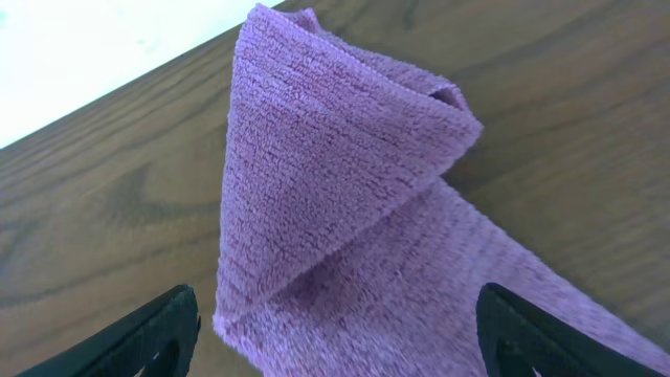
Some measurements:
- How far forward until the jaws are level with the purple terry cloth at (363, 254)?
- 4.5 cm
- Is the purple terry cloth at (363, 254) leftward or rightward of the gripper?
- right
